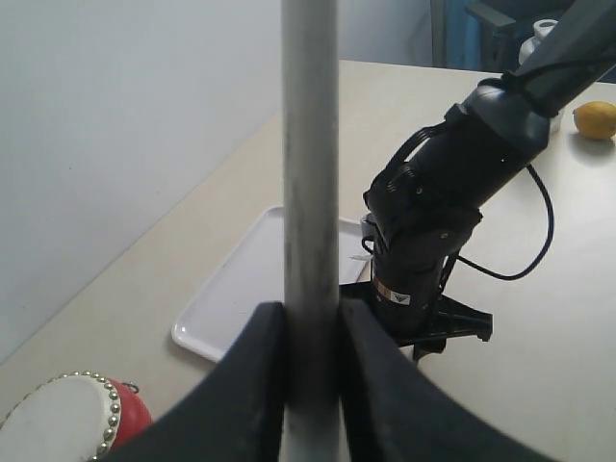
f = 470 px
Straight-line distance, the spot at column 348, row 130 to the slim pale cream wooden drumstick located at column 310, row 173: 785 mm.
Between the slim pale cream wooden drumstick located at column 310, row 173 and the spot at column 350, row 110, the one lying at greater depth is the spot at column 350, row 110.
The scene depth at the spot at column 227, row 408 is 72 mm.
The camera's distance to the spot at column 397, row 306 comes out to 393 mm.
